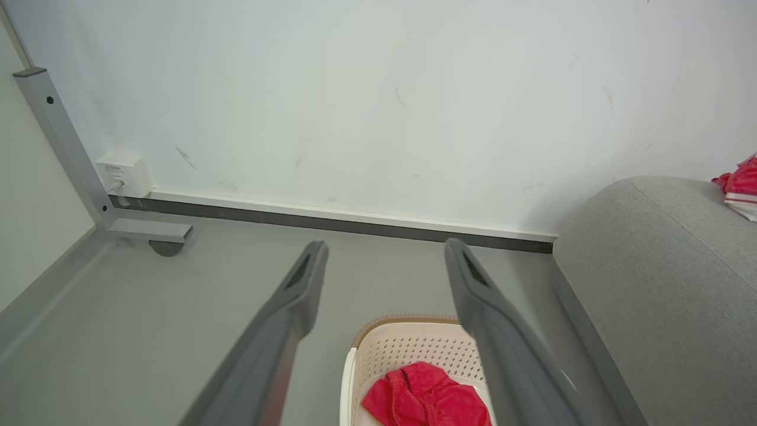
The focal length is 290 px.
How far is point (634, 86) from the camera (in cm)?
56.6
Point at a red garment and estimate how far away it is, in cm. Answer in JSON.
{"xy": [426, 402], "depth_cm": 46.3}
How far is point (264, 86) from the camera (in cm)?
58.0
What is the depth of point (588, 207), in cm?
59.5
